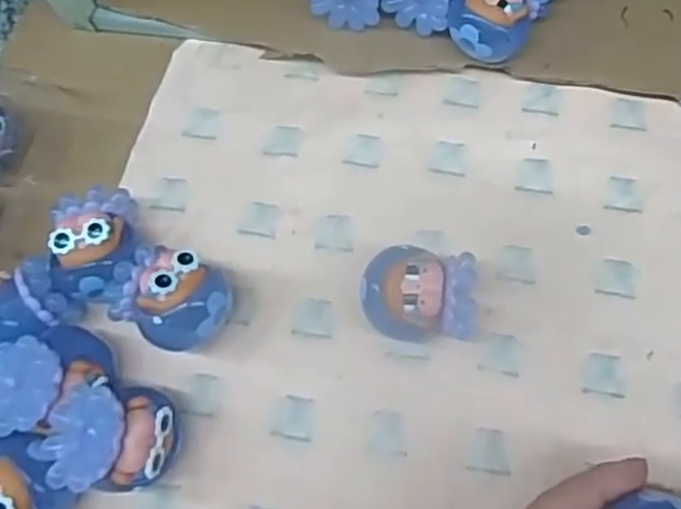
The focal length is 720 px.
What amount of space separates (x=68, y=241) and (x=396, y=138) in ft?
0.53

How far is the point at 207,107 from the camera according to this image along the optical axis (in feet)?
1.31

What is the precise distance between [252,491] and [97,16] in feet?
0.88

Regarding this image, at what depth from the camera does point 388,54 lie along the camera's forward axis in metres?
0.37

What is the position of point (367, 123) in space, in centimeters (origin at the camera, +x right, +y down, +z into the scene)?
(1.6, -7.1, 37.9)

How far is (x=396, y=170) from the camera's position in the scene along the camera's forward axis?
14.50 inches

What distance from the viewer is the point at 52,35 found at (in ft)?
1.38

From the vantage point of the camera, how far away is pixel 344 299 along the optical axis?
0.35m

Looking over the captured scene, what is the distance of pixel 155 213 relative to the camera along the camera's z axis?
15.09 inches

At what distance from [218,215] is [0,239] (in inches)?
4.32

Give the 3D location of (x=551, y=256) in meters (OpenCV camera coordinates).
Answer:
(0.102, 0.000, 0.342)

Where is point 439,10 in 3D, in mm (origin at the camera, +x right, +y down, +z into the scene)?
(51, -124, 350)

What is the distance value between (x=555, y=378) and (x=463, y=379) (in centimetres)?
4.1

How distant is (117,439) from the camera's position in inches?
12.12

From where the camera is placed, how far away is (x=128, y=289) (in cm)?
33.7

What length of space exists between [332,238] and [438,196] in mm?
57

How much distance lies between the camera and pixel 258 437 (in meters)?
0.34

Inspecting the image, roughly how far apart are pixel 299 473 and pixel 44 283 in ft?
0.46
